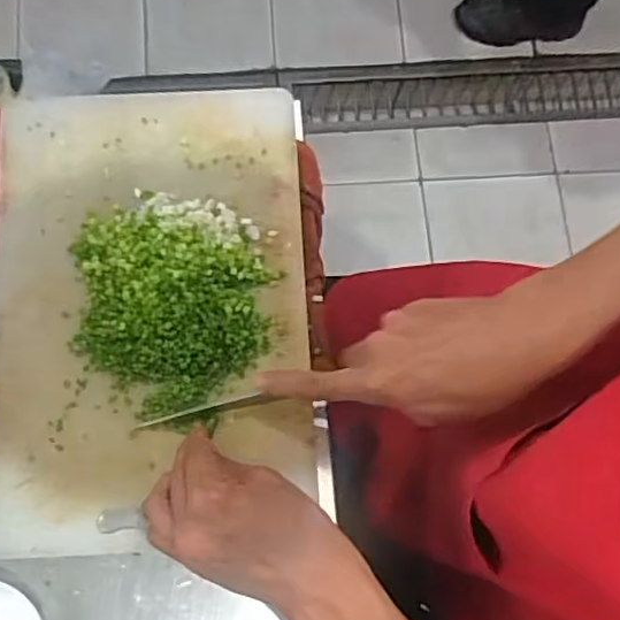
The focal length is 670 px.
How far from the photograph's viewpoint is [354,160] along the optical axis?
1.556 meters

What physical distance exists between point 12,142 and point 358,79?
1.244m

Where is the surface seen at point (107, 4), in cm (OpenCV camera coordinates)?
(-49.0, -72.7, 167.1)

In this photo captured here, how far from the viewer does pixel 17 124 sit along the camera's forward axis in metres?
0.529

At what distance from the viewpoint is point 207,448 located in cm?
41.4

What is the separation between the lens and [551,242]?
155.5 centimetres

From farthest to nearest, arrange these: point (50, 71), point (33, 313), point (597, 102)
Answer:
point (597, 102), point (50, 71), point (33, 313)

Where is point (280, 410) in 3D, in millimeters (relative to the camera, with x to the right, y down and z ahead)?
(-22, 72, 472)

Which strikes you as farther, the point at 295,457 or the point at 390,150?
the point at 390,150

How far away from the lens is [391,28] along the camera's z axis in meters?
1.742

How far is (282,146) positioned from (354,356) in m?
0.186

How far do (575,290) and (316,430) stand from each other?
0.193m

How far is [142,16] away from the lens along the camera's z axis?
66.73 inches

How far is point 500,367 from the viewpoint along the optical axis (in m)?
0.400

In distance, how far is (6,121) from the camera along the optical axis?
1.744 feet

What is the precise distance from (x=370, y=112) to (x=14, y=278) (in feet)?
4.488

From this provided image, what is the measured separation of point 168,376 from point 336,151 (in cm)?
116.0

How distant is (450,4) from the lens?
1727 mm

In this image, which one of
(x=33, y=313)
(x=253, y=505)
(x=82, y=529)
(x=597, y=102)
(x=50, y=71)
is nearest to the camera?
(x=253, y=505)

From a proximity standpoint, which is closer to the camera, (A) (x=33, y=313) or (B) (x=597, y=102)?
(A) (x=33, y=313)

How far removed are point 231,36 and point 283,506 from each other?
155.3cm

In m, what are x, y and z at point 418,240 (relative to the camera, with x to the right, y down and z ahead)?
(0.235, -0.147, 1.549)

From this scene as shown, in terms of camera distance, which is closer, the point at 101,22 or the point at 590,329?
the point at 590,329
